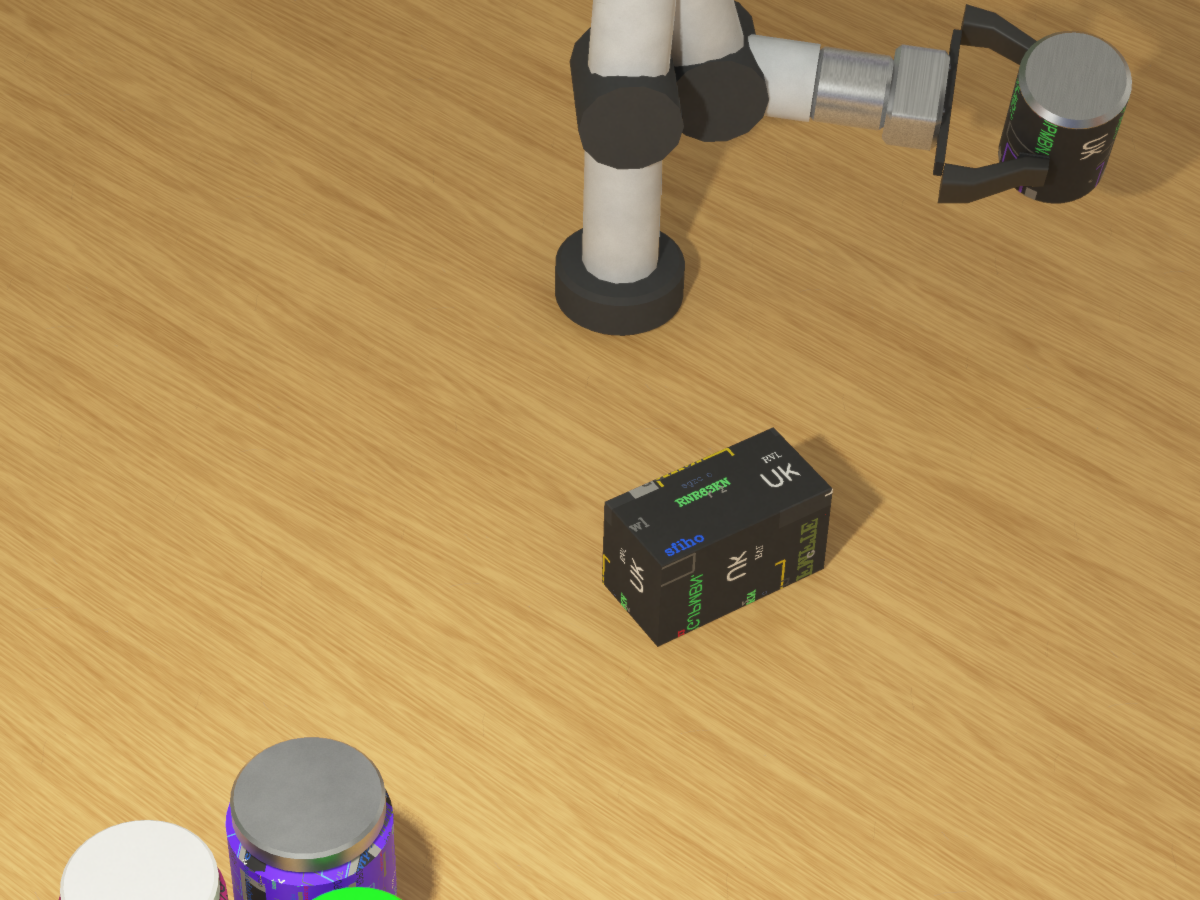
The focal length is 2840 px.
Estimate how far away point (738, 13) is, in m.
1.913
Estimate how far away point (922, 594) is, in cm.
178.6
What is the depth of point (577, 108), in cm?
183.8
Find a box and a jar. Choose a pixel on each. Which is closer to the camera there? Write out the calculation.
Box: pixel (715, 535), depth ≈ 171.6 cm
Jar: pixel (309, 823), depth ≈ 147.8 cm
Depths: 147.8 < 171.6
Closer to the camera: jar
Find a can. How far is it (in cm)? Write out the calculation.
Location: (1067, 112)
Edge pixels: (1010, 103), (1117, 131)
Size in pixels = √((1117 − 1010)² + (131 − 103)²) = 111 px
Physical size ≈ 7.1 cm
Distance = focal length × physical size ÷ size in pixels = 2840 × 7.1 ÷ 111 = 181.7 cm
